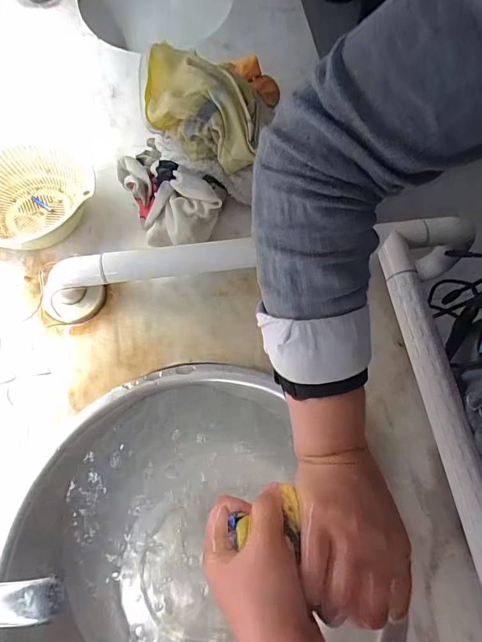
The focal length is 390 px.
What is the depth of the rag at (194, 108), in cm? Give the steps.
Edge pixels: (152, 45), (250, 165)
Real size: about 19.3 cm
Size in the image = sqrt((250 - 152)^2 + (165 - 45)^2) = 155 px
Depth = focal length * real size / size in the image = 390 * 19.3 / 155 = 48.6 cm
